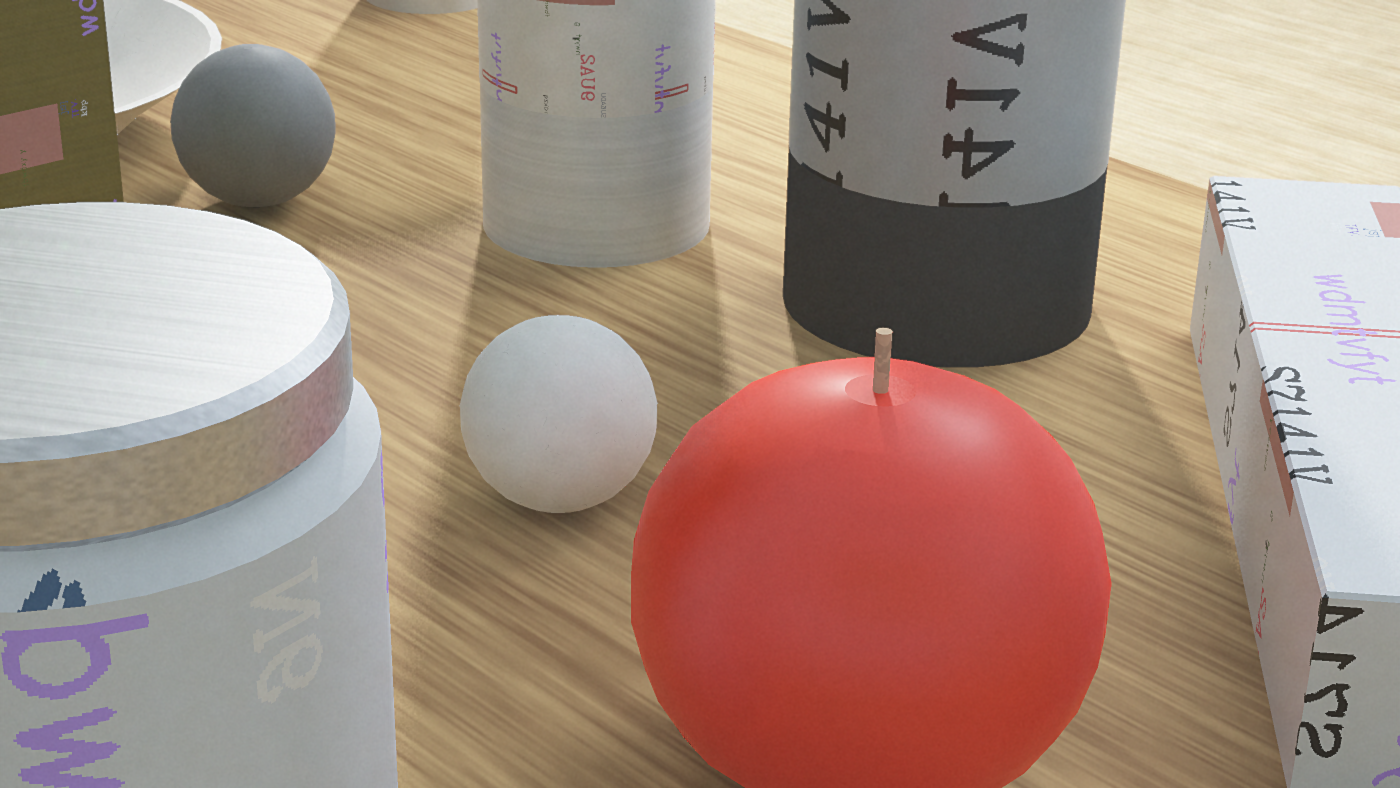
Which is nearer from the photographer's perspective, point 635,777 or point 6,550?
point 6,550

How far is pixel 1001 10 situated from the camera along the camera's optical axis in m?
0.489

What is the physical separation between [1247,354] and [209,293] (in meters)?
0.235

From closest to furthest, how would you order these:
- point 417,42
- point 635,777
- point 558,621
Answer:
point 635,777, point 558,621, point 417,42

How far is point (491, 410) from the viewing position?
44.3cm

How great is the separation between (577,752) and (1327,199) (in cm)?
23.3

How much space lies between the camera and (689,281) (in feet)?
1.866

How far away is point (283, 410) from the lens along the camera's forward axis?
0.278 metres

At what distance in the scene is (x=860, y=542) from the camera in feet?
1.098

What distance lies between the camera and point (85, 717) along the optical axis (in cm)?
27.3

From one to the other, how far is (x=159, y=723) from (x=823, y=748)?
106mm

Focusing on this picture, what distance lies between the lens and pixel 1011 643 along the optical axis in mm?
338

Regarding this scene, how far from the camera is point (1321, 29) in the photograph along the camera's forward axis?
3.022 metres

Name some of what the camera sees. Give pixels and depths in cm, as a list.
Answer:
- ball (558, 413): 43.9 cm

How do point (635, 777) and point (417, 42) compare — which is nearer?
point (635, 777)

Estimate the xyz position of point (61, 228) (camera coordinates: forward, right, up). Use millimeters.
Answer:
(316, -89, 23)

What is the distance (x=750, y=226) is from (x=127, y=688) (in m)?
0.348

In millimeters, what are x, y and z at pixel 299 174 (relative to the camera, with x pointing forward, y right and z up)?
(591, -104, 57)
